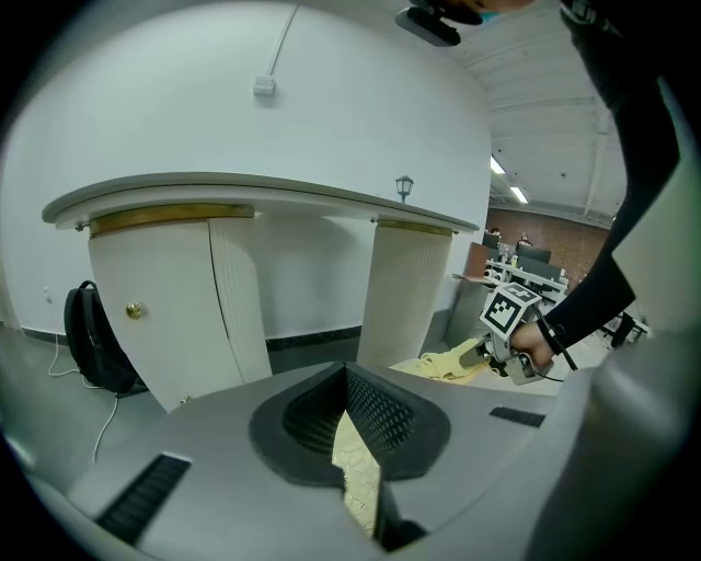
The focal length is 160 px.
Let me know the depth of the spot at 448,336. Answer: 142.0 cm
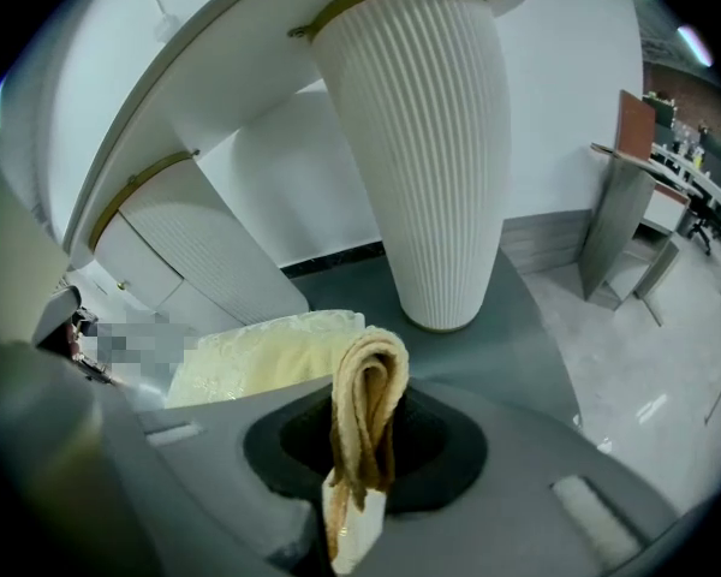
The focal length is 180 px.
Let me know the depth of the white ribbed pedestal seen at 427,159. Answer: 19.1 cm
